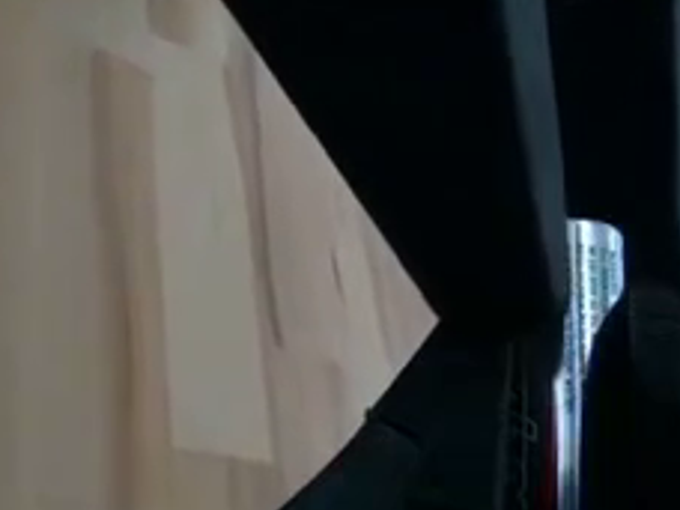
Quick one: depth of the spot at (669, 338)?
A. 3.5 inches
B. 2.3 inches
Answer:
A. 3.5 inches
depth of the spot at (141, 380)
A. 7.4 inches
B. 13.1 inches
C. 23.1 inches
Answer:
B. 13.1 inches
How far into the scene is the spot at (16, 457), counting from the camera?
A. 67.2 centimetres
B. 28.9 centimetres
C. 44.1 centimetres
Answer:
B. 28.9 centimetres
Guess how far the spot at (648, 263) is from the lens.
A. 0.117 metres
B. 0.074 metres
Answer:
A. 0.117 metres
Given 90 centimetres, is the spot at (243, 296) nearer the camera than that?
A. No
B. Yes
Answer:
B. Yes
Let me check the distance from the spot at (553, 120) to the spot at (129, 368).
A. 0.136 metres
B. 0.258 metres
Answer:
B. 0.258 metres
